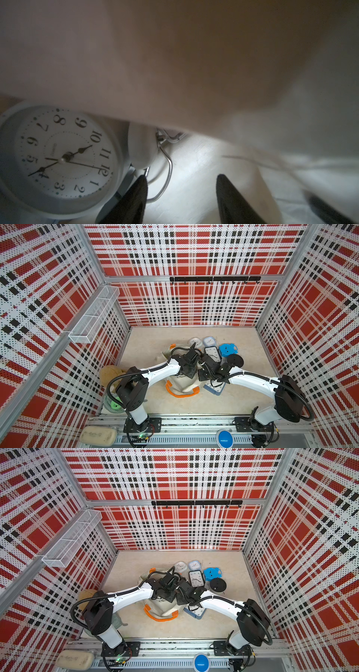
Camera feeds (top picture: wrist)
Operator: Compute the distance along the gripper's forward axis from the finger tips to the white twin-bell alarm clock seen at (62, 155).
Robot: 0.9 inches
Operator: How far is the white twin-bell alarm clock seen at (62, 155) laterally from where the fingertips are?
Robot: left: 4.3 inches
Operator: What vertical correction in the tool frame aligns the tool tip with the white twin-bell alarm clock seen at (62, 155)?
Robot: up: 0.1 inches
